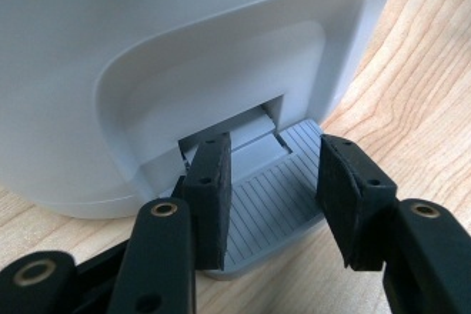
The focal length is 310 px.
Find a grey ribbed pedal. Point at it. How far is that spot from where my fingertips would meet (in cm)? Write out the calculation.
Where the fingertips would meet: pixel (272, 164), depth ≈ 11.4 cm
Grey ribbed pedal: pixel (276, 211), depth ≈ 9.6 cm
Forward = object depth - fingertip depth = 9.6 - 11.4 = -1.8 cm
Right of the fingertips ≈ 0.0 cm
Down from the fingertips ≈ 1.3 cm
Distance = sqrt(forward^2 + right^2 + down^2) = sqrt((-1.8)^2 + 0.0^2 + 1.3^2) = 2.2 cm
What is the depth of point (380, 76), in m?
0.163
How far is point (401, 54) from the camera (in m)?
0.173
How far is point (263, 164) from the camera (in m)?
0.106
